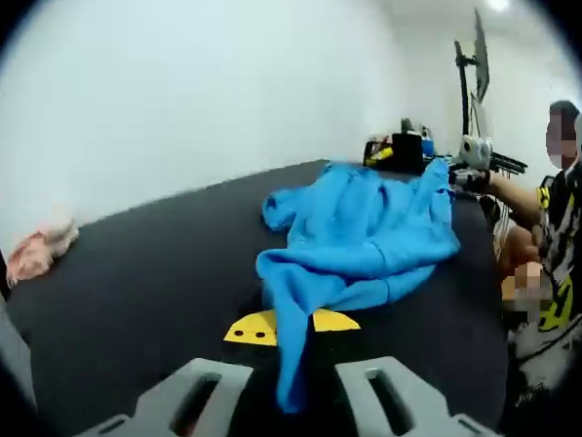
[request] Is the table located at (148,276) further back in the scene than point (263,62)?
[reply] No
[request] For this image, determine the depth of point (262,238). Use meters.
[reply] The camera is 0.254 m from point (262,238).
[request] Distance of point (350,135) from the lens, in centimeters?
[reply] The camera is 111.1 cm from point (350,135).
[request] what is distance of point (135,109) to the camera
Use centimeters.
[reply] Roughly 36.5 cm.
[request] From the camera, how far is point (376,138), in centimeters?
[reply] Looks like 128.8 cm.
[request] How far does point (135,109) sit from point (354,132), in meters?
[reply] About 1.132 m apart.
